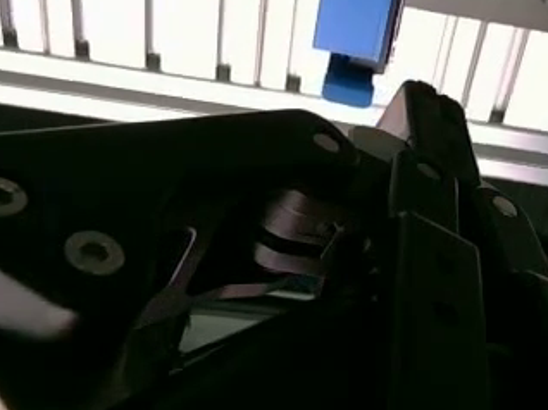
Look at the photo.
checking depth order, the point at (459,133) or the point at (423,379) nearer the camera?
the point at (423,379)
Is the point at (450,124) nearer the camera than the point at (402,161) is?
no
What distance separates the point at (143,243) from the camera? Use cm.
8.4 centimeters
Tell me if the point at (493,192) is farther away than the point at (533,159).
no
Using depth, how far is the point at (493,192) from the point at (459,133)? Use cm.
2.1 centimeters
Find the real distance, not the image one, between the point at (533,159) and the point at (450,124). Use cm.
28.2 centimeters
